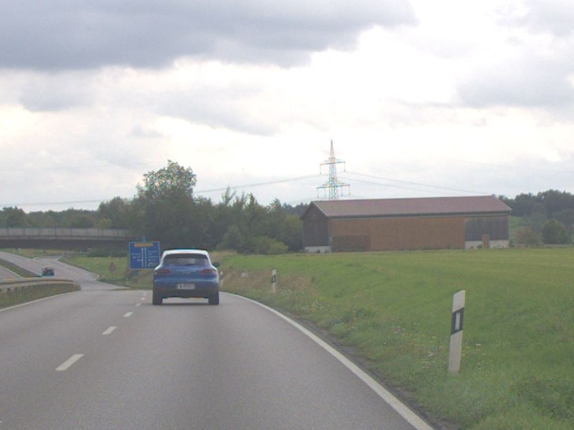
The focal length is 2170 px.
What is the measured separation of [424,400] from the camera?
2118 cm

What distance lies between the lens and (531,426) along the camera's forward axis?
54.3ft

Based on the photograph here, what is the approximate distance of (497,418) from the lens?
1803 cm

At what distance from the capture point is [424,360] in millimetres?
26507
